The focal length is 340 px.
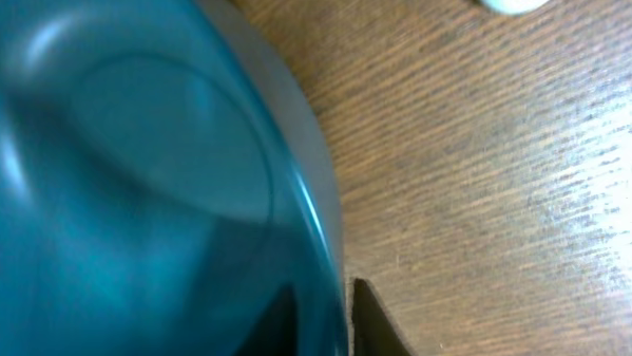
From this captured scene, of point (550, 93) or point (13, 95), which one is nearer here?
point (550, 93)

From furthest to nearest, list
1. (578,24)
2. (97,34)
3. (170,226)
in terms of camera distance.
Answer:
(170,226) → (97,34) → (578,24)

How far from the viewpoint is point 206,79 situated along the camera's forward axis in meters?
0.106

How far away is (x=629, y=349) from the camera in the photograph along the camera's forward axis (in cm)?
11.2

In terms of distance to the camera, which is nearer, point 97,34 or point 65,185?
point 97,34

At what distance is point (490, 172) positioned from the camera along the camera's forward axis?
10.3cm

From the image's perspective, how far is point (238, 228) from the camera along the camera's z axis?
4.85 inches

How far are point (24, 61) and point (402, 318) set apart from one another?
0.558 feet

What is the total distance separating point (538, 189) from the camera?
102 mm

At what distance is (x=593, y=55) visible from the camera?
8.7 cm

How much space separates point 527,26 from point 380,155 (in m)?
0.052

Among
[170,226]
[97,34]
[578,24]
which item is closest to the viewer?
[578,24]

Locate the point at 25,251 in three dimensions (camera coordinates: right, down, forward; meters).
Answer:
(-0.128, 0.033, 0.149)

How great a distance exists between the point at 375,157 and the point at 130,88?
3.40 inches

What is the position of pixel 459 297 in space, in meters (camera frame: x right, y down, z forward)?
(0.051, 0.042, 0.122)

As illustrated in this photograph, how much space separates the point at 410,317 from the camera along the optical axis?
0.130 m

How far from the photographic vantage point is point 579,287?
109 mm

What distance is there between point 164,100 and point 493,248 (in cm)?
11.9

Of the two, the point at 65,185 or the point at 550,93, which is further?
the point at 65,185

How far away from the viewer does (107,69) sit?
116 mm

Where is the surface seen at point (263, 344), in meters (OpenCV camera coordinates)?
(-0.010, 0.030, 0.062)

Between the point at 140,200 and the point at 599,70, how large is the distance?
0.503 ft

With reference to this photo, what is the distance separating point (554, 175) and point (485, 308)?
5.2 centimetres
